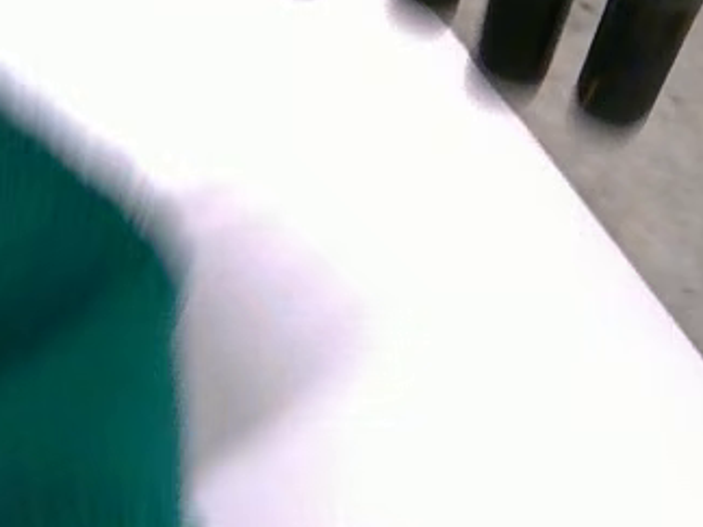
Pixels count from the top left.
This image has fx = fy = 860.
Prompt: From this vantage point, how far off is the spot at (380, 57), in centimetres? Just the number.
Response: 49.3

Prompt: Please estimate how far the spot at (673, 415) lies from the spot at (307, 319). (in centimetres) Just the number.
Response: 27.3

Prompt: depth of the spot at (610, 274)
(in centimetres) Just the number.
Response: 55.0

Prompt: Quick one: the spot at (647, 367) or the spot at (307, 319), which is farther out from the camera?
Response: spot at (647, 367)

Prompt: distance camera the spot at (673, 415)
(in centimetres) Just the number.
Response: 50.2

